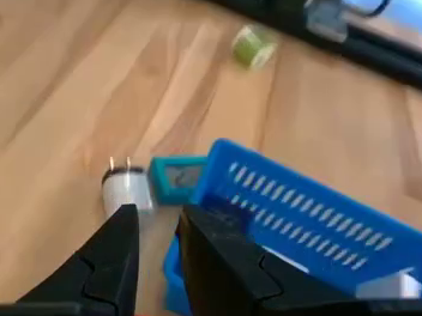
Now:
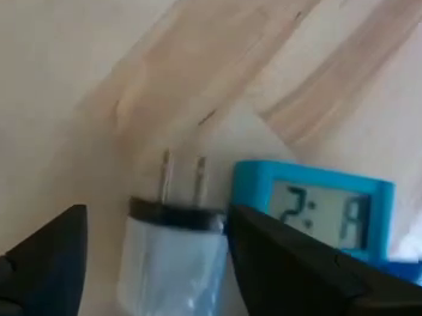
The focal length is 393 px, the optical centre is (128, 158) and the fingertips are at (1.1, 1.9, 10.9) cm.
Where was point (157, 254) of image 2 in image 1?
[113, 186]
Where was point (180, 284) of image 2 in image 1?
[126, 195]
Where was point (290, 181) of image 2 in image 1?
[173, 165]
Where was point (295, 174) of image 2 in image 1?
[174, 161]
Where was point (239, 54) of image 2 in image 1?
[134, 126]
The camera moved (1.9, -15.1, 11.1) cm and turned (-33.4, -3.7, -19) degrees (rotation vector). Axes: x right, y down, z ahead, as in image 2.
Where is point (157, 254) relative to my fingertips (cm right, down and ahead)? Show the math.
Same point in image 1: (113, 186)
Lens distortion: small
Without the rotation = (113, 186) rotated by (33.4, 3.7, 19) degrees = (171, -61)
Parallax in y = -61 - 254 = -315 px
Pixels from centre = -61 - 158 = -219 px
Depth = (focal length * move down - pixels from centre * move ahead) / parallax = (393 * (-15.1) - (-219) * 11.1) / (-315) = (-5934.3 - (-2430.9)) / (-315) = -3503.4 / (-315) = 11.1 cm
Right of the camera = (x - centre x) * depth / focal length = (157 - 128) * 11.1 / 393 = 0.8 cm
Down from the camera = (y - centre y) * depth / focal length = (254 - 158) * 11.1 / 393 = 2.7 cm
From the fingertips = (right, down, depth) - fingertips = (0.8, 2.7, 11.1) - (1.1, 1.9, 10.9) = (-0.3, 0.8, 0.2) cm
If I closed now, would that point be between the fingertips? yes
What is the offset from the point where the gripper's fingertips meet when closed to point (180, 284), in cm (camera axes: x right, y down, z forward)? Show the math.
Same point in image 1: (126, 195)
Lens distortion: small
Without the rotation = (126, 195) rotated by (33.4, 3.7, 19) degrees = (182, -45)
Parallax in y = -45 - 284 = -329 px
Pixels from centre = -45 - 158 = -203 px
Depth = (focal length * move down - pixels from centre * move ahead) / parallax = (393 * (-15.1) - (-203) * 11.1) / (-329) = (-5934.3 - (-2253.3)) / (-329) = -3681 / (-329) = 11.2 cm
Right of the camera = (x - centre x) * depth / focal length = (180 - 128) * 11.2 / 393 = 1.5 cm
Down from the camera = (y - centre y) * depth / focal length = (284 - 158) * 11.2 / 393 = 3.6 cm
From the fingertips = (right, down, depth) - fingertips = (1.5, 3.6, 11.2) - (1.1, 1.9, 10.9) = (0.4, 1.7, 0.3) cm
If I closed now, would that point be between the fingertips? maybe
